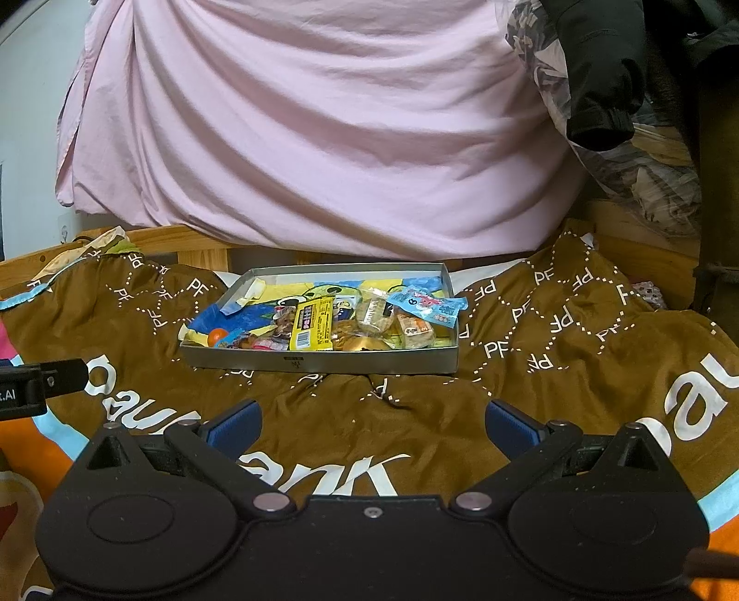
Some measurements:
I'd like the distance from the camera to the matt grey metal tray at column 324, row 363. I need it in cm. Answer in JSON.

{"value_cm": 38.2}

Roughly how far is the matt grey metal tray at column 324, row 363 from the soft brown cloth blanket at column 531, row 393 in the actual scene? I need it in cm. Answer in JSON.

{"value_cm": 22.2}

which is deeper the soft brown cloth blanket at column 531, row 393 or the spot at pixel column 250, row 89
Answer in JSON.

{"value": "spot at pixel column 250, row 89"}

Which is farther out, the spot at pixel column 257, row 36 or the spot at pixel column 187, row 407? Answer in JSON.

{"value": "spot at pixel column 257, row 36"}

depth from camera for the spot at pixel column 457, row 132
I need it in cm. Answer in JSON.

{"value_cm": 54.3}

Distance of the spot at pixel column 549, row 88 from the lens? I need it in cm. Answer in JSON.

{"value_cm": 41.8}

